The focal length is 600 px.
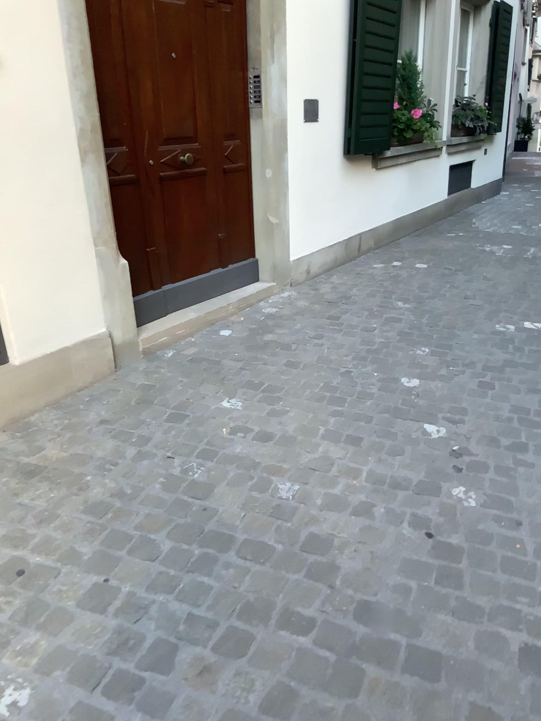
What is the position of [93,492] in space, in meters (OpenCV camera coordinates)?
(-0.63, 0.50, 2.12)

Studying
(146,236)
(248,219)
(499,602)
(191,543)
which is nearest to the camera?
(499,602)

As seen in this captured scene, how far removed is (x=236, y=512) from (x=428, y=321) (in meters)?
2.19

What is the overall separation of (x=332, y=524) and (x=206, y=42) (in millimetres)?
2901

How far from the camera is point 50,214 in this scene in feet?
8.61

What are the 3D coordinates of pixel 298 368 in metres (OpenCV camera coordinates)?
(0.15, 0.08, 3.10)

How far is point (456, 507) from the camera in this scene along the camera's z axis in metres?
2.06

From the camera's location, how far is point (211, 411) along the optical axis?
2.68 meters

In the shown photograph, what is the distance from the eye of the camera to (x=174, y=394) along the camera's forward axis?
2830 mm

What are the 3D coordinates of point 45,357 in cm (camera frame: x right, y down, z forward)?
(-101, 2, 269)

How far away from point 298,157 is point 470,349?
1.87m

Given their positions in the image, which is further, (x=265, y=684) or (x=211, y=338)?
(x=211, y=338)

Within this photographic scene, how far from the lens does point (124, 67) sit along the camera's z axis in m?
3.06

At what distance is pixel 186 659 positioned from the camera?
1.49m

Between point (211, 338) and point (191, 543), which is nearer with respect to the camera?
point (191, 543)

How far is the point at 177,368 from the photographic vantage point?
3.10 m

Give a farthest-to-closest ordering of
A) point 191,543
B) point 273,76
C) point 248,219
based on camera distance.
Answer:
point 248,219 > point 273,76 > point 191,543

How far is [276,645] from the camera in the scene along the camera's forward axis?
1.53 meters

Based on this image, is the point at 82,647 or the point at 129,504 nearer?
the point at 82,647

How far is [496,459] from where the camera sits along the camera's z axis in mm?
2330

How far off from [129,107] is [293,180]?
1390 mm

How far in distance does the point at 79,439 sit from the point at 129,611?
992 mm

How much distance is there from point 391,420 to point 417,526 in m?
0.72
